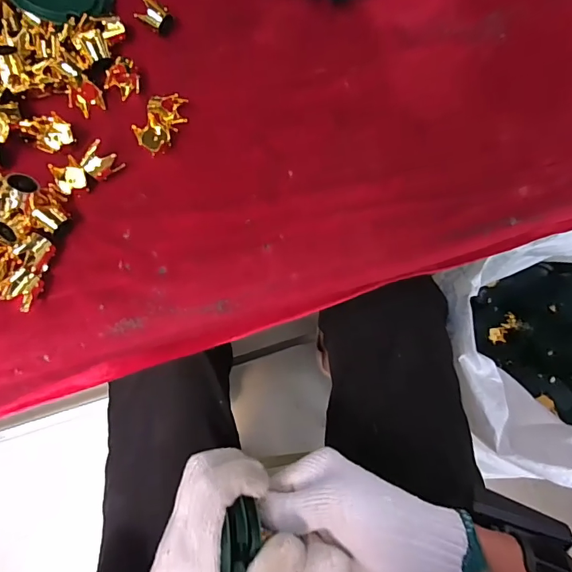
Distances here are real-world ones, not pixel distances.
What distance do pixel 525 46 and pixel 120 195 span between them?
0.38m

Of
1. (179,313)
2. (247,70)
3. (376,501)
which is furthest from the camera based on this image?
(247,70)

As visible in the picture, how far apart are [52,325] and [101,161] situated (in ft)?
0.44

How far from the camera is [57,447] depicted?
1057 mm

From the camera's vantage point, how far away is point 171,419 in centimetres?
38.6

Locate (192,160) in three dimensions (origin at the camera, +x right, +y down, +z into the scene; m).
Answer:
(-0.078, -0.105, 0.353)

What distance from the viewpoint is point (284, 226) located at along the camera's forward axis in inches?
13.39

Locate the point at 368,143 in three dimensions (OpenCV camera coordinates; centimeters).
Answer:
(6.8, -11.9, 35.3)

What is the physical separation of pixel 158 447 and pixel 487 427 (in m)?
0.35

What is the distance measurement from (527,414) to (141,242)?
54.5 cm

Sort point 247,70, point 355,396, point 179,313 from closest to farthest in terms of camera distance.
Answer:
point 179,313, point 247,70, point 355,396

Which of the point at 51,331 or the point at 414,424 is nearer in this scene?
the point at 51,331

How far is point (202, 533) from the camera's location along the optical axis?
266mm

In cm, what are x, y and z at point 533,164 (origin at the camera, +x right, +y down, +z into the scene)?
(20.4, -10.0, 35.5)

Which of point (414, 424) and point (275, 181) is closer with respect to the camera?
point (275, 181)

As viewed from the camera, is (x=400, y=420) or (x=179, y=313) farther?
(x=400, y=420)

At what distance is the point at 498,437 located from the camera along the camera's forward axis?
0.48 meters

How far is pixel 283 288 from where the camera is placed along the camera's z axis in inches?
13.32

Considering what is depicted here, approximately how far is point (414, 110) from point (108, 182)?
263mm

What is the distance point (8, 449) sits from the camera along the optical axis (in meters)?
1.01

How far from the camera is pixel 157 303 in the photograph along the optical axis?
1.066 ft

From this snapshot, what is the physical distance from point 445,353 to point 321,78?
11.09 inches

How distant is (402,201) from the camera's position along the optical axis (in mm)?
342
